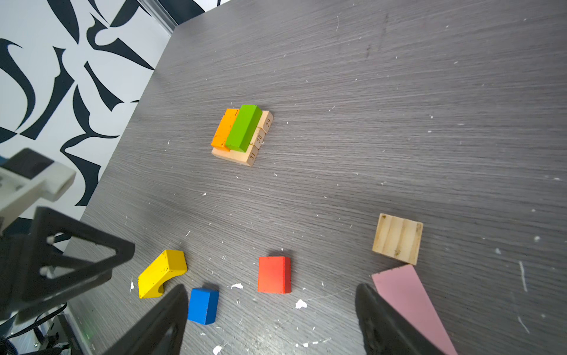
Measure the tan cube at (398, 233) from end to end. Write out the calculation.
Physical span ≈ 2.9 cm
Opposite edges: (393, 258), (402, 218)
Apparent span = √((402 − 393)² + (258 − 218)²) = 41 px
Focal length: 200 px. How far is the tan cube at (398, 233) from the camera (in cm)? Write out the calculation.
Distance from the camera = focal length × physical span ÷ apparent span = 200 × 2.9 ÷ 41 = 14.1 cm
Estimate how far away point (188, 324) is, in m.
0.239
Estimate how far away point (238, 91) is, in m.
0.346
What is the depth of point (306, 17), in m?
0.318
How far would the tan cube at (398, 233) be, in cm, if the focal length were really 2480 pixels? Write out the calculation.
Distance from the camera = focal length × physical span ÷ apparent span = 2480 × 2.9 ÷ 41 = 175.4 cm
